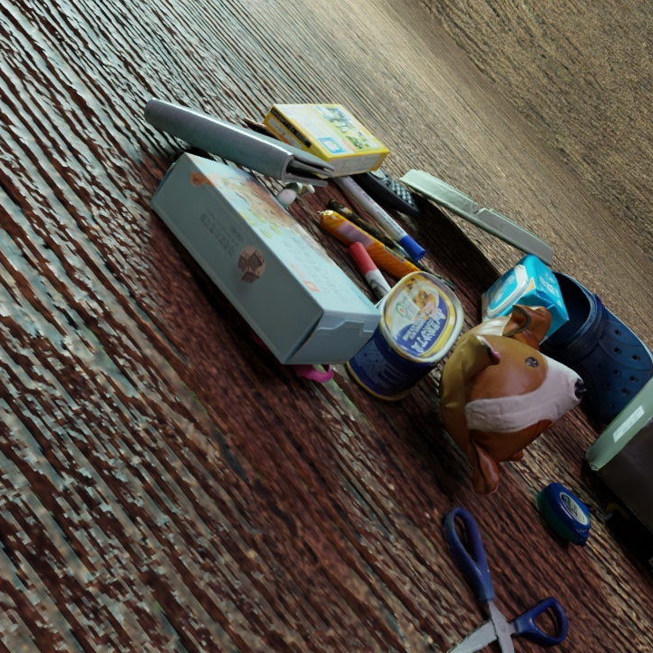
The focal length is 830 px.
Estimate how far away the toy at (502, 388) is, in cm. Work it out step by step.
Edge pixels: (462, 336), (521, 459)
Actual span ≈ 11.2 cm
Span in the image = sqrt((521 - 462)^2 + (459 - 336)^2) = 136 px
Depth = focal length * actual span / span in the image = 830 * 11.2 / 136 = 68.4 cm
